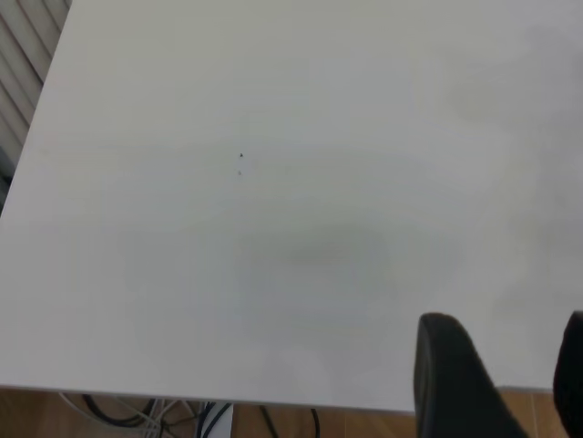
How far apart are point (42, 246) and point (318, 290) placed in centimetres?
26.0

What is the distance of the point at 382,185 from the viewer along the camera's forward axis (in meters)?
0.548

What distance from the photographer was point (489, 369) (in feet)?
1.539

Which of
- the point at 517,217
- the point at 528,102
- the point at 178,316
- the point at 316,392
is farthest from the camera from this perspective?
the point at 528,102

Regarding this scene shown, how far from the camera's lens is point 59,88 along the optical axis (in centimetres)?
60.6

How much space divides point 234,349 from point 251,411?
0.712m

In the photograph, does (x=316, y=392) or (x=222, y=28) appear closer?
(x=316, y=392)

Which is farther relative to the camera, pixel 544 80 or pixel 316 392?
pixel 544 80

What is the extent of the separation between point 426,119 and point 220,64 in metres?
0.232

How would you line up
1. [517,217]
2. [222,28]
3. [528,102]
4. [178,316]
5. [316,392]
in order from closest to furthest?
[316,392] < [178,316] < [517,217] < [528,102] < [222,28]

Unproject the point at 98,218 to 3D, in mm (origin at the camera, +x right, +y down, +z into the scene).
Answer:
(-190, -7, 536)

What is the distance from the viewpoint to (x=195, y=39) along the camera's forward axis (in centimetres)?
63.4

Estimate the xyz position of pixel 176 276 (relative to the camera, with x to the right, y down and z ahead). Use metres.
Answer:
(-0.111, 0.046, 0.509)

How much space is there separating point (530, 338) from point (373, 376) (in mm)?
140

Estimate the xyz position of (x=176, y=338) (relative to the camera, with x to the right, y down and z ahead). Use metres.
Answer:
(-0.105, 0.097, 0.484)

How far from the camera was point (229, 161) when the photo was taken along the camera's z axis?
1.845ft

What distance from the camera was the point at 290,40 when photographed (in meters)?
0.633

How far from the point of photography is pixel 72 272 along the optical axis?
1.678 ft

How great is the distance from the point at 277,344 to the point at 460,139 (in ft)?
0.917

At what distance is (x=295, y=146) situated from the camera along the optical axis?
0.570m

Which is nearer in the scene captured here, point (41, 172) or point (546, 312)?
point (546, 312)

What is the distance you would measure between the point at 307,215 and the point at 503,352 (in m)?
0.210

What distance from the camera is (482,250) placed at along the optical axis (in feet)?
1.694
